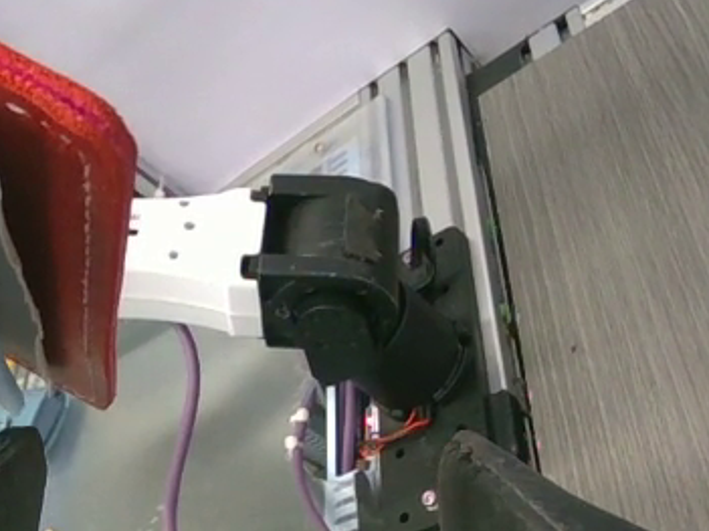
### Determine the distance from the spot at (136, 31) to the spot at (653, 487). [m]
0.522 m

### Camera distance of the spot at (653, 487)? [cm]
39.9 cm

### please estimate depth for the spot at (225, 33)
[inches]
28.1 in

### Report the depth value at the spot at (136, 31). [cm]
70.5 cm

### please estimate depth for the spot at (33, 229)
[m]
0.113 m

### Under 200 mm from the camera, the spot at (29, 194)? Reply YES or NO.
YES

